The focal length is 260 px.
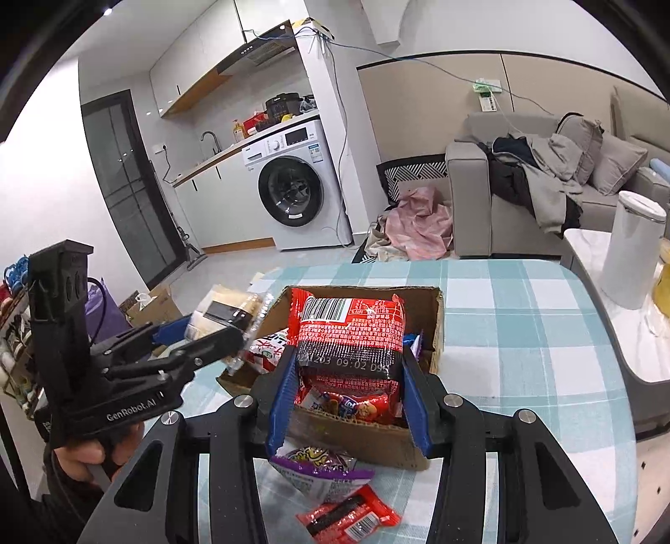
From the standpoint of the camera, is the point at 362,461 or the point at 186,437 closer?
the point at 186,437

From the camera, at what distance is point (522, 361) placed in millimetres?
278

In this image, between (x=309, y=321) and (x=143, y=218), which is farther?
(x=143, y=218)

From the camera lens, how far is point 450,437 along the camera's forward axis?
0.209 ft

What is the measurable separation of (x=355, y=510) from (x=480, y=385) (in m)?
0.209

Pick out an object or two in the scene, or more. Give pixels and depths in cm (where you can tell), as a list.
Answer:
- red noodle packet (349,330): 11.5 cm
- crackers (228,312)
- small red snack packet (347,519)
- purple candy bag (322,468): 19.0 cm

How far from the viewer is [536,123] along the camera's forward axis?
1.249 meters

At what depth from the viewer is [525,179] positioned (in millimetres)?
967

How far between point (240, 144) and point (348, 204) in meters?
1.108

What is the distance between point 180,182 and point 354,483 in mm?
3275

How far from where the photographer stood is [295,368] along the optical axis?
108mm

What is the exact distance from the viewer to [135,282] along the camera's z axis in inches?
59.11

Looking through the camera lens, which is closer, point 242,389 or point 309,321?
point 309,321

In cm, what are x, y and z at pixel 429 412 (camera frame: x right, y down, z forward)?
(2.7, 4.0, 7.4)

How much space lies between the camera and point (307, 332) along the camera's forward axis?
0.118m

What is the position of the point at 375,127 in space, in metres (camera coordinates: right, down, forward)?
(0.268, -1.509, 2.043)

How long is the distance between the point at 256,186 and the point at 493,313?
83.80 inches

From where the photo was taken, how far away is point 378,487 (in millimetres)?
209
